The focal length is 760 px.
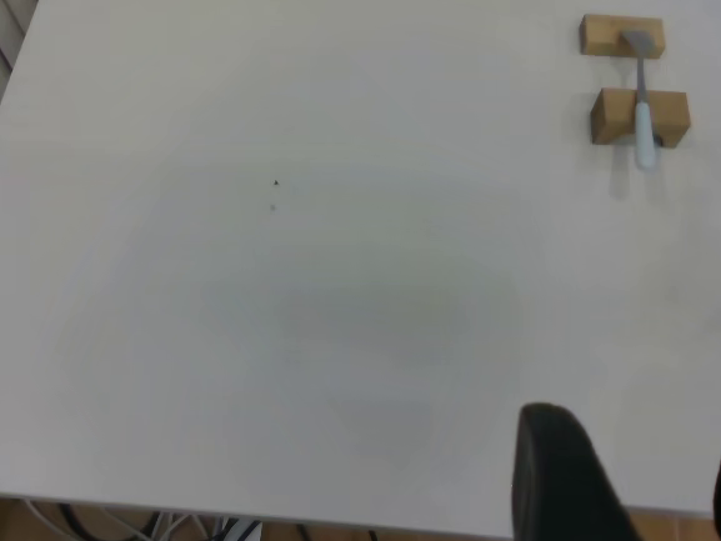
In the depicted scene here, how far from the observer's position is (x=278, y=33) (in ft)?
2.056

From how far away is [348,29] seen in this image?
629mm

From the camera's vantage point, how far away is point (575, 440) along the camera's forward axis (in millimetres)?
108

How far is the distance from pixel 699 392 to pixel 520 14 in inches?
13.20

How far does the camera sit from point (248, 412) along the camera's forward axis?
18.81 inches

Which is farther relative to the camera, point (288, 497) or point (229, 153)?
point (229, 153)

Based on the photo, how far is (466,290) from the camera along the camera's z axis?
518 mm

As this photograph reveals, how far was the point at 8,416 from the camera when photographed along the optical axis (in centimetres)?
47.7

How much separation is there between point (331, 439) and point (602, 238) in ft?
0.773

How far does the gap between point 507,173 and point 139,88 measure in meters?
0.290

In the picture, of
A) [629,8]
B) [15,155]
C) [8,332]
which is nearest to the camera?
[8,332]

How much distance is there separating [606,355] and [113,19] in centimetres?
46.5

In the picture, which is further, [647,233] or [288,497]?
[647,233]

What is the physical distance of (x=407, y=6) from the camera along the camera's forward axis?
2.101 ft

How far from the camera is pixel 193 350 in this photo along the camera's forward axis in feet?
1.631

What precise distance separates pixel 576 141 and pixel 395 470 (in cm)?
28.3

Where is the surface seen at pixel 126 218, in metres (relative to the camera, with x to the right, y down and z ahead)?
(-0.165, -0.037, 0.545)

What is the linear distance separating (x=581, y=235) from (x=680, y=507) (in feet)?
0.619

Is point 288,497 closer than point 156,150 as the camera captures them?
Yes

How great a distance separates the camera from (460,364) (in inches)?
19.43

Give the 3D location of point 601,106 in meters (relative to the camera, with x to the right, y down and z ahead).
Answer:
(0.176, -0.120, 0.566)

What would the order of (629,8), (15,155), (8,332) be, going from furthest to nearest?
(629,8) → (15,155) → (8,332)

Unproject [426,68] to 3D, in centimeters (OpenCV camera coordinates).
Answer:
(5.2, -16.0, 61.0)
